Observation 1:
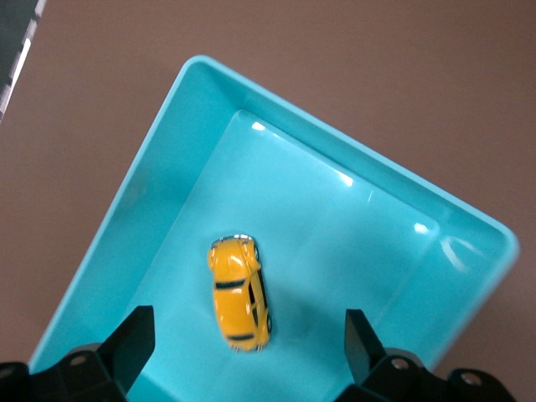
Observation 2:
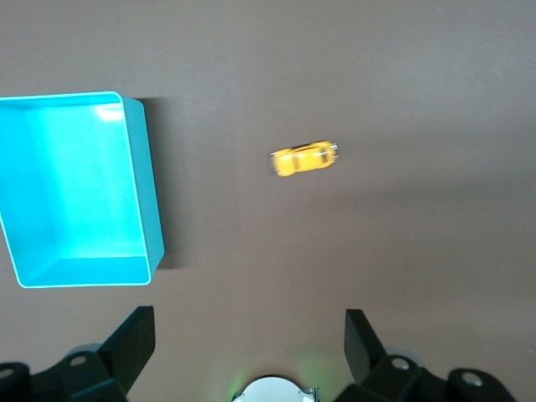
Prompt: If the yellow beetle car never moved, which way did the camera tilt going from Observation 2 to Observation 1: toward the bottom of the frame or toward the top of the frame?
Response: Toward the top of the frame

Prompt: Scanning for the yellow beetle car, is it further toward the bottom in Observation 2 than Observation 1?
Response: No

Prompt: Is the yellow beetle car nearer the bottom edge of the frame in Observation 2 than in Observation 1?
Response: No

